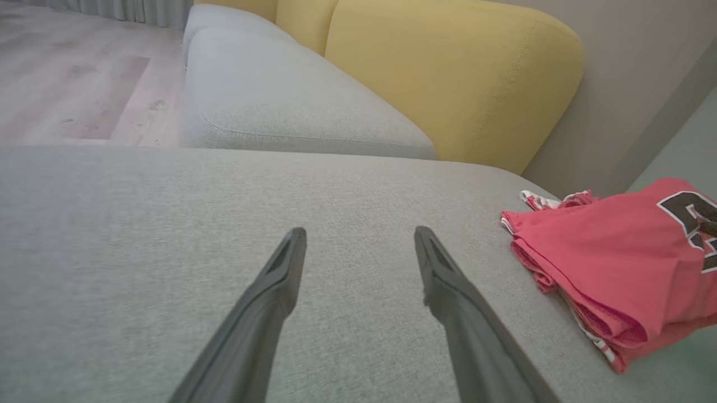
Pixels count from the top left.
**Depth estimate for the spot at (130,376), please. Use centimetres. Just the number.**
11.9

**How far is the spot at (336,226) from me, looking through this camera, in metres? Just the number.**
0.238

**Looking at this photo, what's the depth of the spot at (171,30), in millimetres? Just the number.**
2559

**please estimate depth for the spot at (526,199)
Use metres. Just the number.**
0.420

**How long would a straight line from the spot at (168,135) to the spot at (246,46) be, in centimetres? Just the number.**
45.7

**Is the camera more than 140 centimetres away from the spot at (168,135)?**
no

